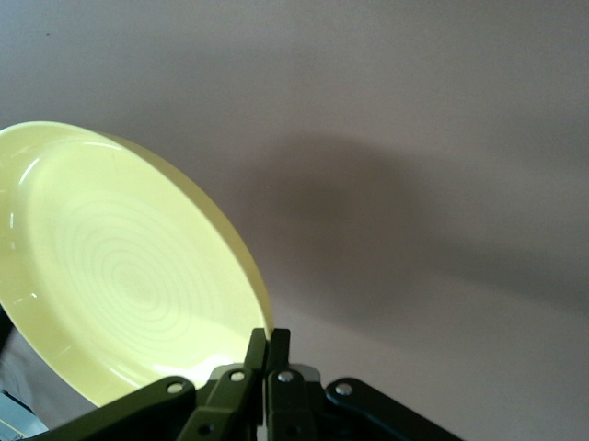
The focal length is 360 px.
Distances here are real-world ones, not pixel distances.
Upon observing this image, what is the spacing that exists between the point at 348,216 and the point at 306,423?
0.777 feet

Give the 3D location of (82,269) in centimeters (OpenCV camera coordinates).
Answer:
(-12.2, 2.7, 20.1)

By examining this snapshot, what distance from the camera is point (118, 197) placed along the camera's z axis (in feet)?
0.543

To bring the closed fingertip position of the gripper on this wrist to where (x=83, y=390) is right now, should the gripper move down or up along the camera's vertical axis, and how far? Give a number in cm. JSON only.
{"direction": "down", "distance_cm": 4.3}

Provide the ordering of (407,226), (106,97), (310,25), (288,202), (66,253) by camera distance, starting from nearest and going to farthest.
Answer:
(66,253), (310,25), (407,226), (288,202), (106,97)

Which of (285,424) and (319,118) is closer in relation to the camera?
(285,424)

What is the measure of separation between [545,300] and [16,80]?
1.931 ft

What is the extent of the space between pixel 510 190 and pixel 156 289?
0.246 metres

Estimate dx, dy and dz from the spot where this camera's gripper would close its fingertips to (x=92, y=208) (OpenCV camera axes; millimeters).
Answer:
(-90, -67, 12)

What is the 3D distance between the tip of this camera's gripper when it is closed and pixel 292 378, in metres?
0.050

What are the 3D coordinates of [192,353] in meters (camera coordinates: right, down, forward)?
(-0.058, 0.073, 0.196)

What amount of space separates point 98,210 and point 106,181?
20 millimetres

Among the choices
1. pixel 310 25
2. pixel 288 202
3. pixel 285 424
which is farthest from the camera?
pixel 288 202

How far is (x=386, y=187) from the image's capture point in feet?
0.955

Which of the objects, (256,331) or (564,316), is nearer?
(256,331)

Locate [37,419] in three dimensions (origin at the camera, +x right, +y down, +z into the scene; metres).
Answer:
(-0.631, 0.481, 0.860)

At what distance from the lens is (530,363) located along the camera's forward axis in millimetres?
305

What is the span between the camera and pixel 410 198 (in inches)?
11.30

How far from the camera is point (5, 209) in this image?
0.627ft

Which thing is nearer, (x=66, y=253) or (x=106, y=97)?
(x=66, y=253)

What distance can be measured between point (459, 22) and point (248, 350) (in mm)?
237

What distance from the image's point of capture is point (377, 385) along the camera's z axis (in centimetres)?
38.6

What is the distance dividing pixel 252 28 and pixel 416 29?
0.413 ft

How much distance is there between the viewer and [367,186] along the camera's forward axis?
0.973 feet

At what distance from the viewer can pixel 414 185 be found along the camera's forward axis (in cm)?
28.1

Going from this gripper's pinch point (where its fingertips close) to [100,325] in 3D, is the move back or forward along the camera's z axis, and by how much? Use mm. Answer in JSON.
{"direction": "forward", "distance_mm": 54}

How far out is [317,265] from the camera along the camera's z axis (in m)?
0.350
